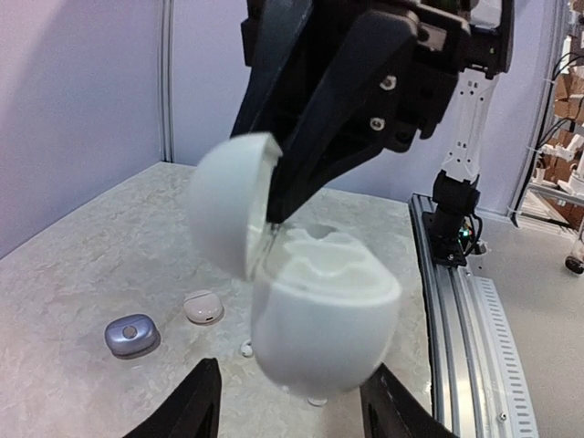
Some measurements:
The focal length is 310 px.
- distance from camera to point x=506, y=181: 26.6 in
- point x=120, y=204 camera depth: 24.0 in
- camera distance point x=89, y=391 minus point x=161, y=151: -26.0 in
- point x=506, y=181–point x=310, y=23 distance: 31.9 in
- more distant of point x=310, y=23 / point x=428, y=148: Point x=428, y=148
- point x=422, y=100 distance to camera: 4.7 in
